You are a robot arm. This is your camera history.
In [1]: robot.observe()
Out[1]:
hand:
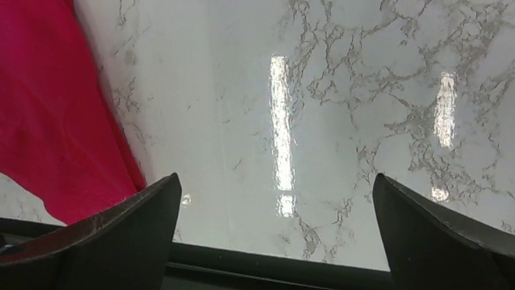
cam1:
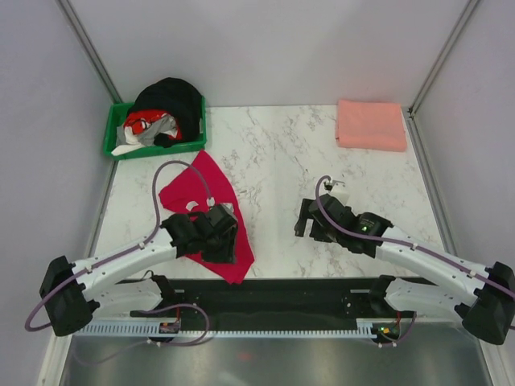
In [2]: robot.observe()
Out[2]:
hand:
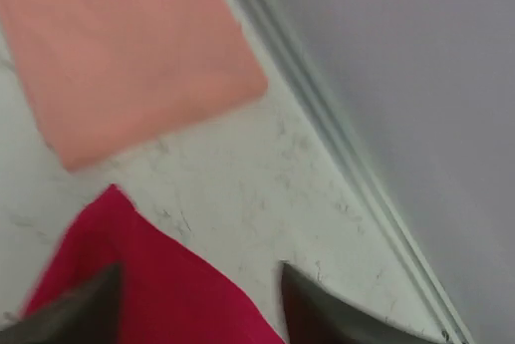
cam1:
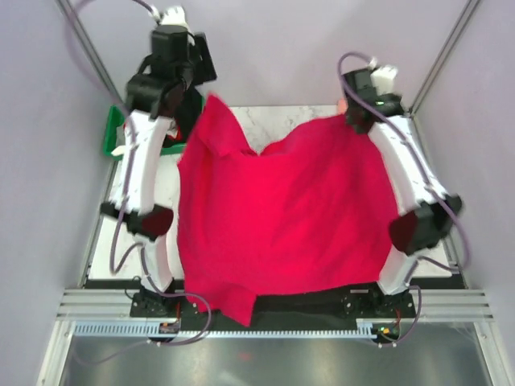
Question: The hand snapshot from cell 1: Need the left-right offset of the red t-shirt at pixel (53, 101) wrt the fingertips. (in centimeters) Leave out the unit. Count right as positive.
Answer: -19.3

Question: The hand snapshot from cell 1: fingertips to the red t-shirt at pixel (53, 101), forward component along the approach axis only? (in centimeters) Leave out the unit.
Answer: 13.5

